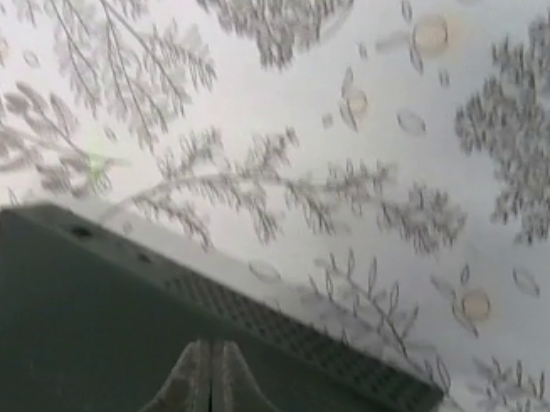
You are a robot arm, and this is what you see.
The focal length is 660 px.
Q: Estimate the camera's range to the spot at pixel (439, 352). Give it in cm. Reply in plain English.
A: The depth is 18.5 cm.
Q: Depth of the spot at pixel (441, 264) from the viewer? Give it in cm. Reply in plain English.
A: About 18.4 cm from the camera.
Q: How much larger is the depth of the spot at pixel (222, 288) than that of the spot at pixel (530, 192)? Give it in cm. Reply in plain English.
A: Just about 3.8 cm.
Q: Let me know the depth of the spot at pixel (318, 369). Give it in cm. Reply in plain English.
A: Somewhere near 17.5 cm.
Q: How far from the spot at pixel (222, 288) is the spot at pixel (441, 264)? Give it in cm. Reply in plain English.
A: About 6.9 cm, straight-line.
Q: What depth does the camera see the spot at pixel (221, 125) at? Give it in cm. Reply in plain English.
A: Its depth is about 21.2 cm.
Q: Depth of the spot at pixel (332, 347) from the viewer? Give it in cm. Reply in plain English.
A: Its depth is about 19.1 cm.
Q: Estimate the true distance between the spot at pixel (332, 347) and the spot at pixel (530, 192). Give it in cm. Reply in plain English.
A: Roughly 6.7 cm in a straight line.
